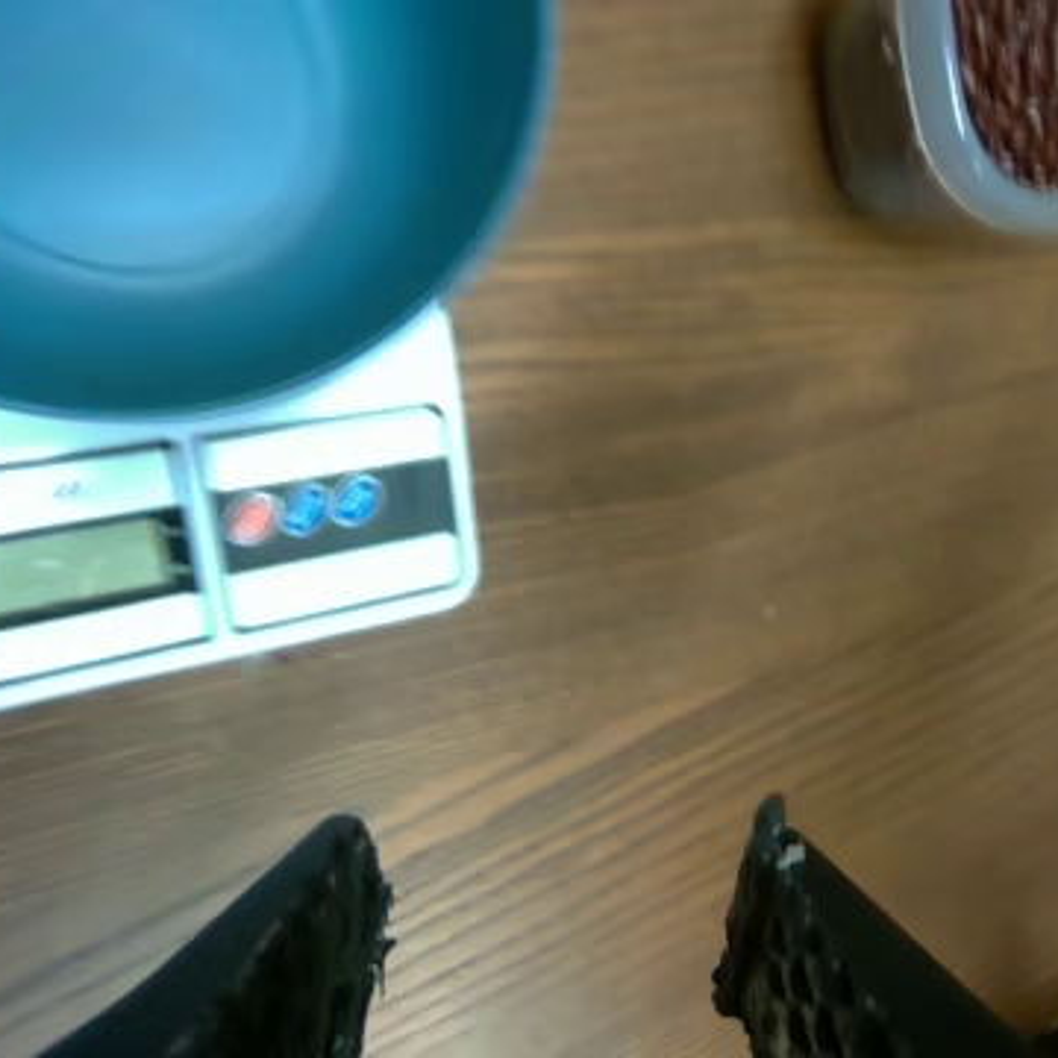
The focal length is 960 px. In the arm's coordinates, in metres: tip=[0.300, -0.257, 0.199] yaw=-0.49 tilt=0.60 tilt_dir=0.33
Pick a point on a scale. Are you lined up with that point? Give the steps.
Scale: pixel (160, 559)
Going straight down, the gripper lands at: (283, 628)
Offset right in the image ≈ -0.031 m
Offset up in the image ≈ 0.021 m
Image right, in the arm's axes = (cos(yaw), sin(yaw)) = (cos(-0.49), sin(-0.49)) = (0.882, -0.471)
Image up, in the arm's axes = (-sin(yaw), cos(yaw)) = (0.471, 0.882)
Move = offset right × image right + offset up × image up = -0.031 × (0.882, -0.471) + 0.021 × (0.471, 0.882) = (-0.017, 0.033) m
Target = tip + move = (0.300, -0.257) + (-0.017, 0.033) = (0.283, -0.224) m
Length of the move = √((-0.017)² + 0.033²) = 0.037 m
Lined up (within 0.02 m)? 0.037 ≥ 0.02, so no
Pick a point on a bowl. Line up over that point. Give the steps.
Bowl: pixel (72, 177)
Going straight down, the gripper lands at: (283, 628)
Offset right in the image ≈ -0.051 m
Offset up in the image ≈ 0.111 m
Image right, in the arm's axes = (cos(yaw), sin(yaw)) = (cos(-0.49), sin(-0.49)) = (0.882, -0.471)
Image up, in the arm's axes = (-sin(yaw), cos(yaw)) = (0.471, 0.882)
Move = offset right × image right + offset up × image up = -0.051 × (0.882, -0.471) + 0.111 × (0.471, 0.882) = (0.007, 0.122) m
Target = tip + move = (0.300, -0.257) + (0.007, 0.122) = (0.307, -0.135) m
Length of the move = √(0.007² + 0.122²) = 0.122 m
Lined up already (within 0.02 m)? 0.122 ≥ 0.02, so no
